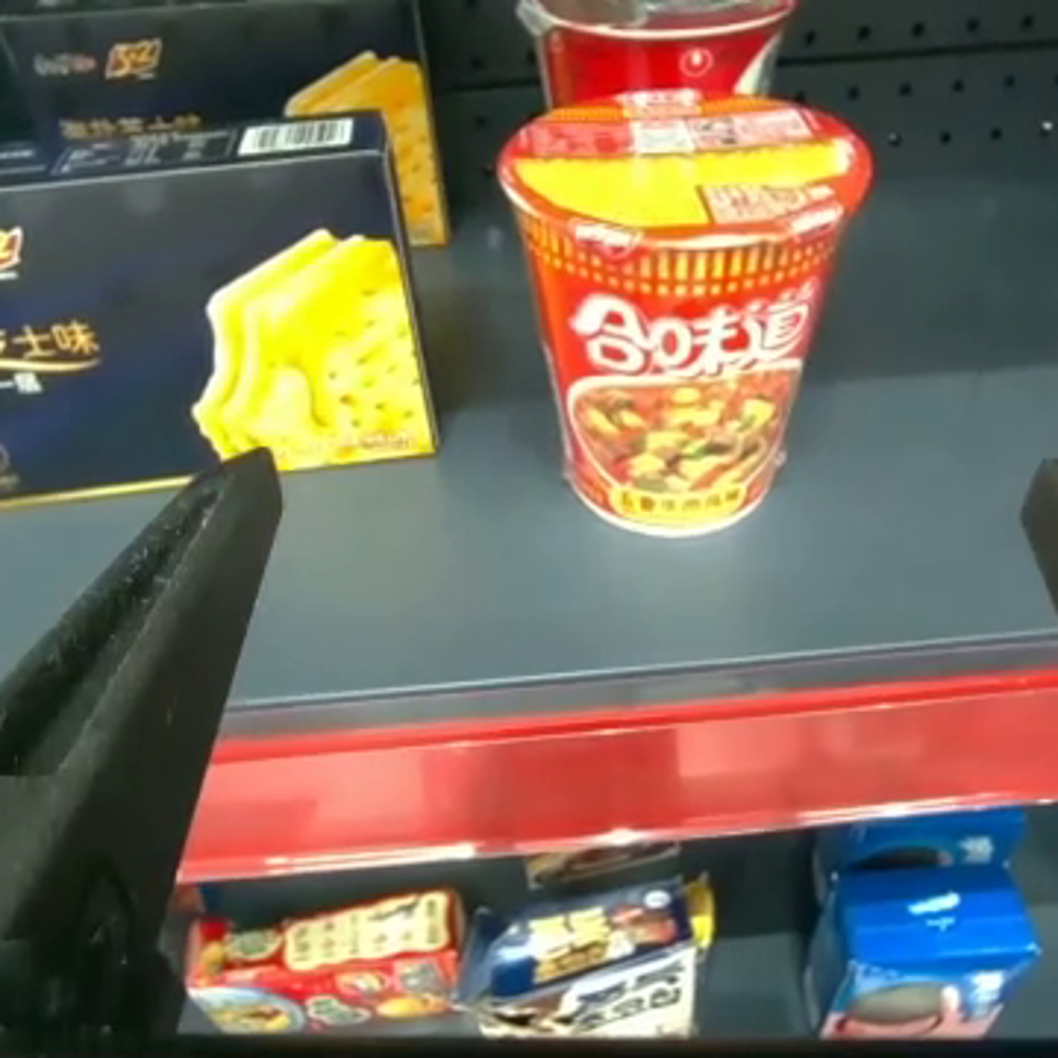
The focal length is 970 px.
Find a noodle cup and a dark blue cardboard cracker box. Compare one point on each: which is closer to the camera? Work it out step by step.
Noodle cup: at (683, 195), depth ~ 23.1 cm
Dark blue cardboard cracker box: at (121, 304), depth ~ 27.4 cm
Compare the depths: 23.1 < 27.4
Closer: noodle cup
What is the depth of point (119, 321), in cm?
27.8
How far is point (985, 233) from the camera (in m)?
0.432
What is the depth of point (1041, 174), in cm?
47.0
